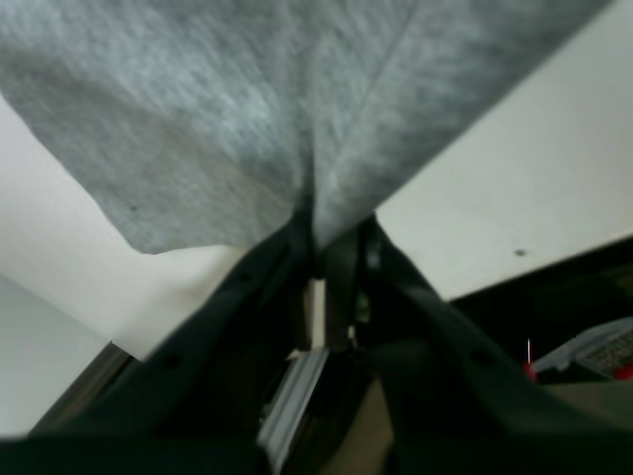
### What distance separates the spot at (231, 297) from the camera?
approx. 7.8 cm

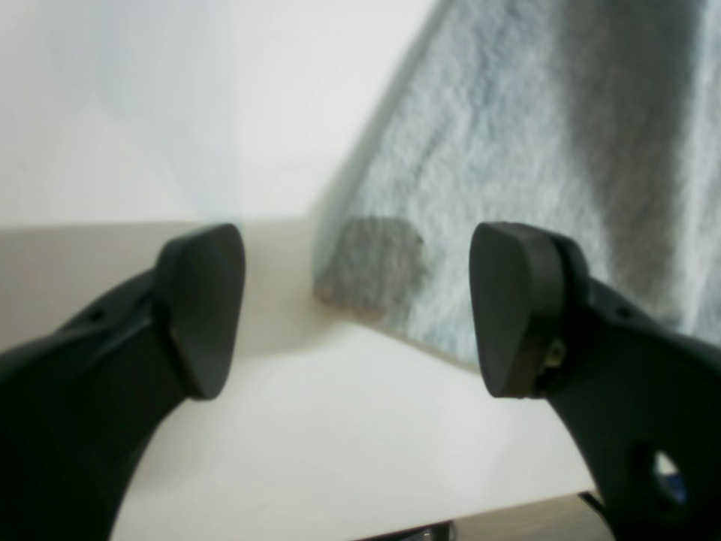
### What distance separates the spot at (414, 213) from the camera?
approx. 13.5 cm

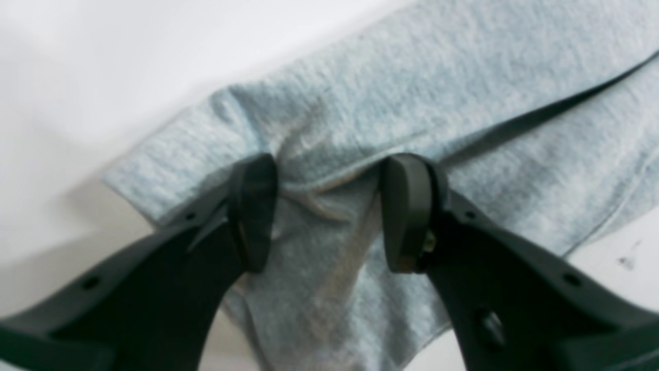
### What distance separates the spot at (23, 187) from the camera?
approx. 12.1 cm

